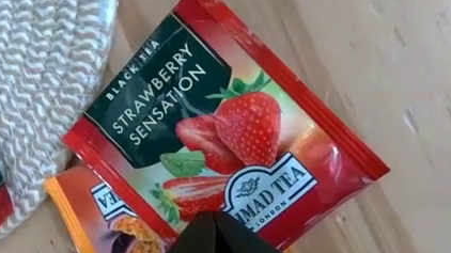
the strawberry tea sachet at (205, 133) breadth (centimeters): 7.5
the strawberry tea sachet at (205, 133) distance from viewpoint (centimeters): 10.7
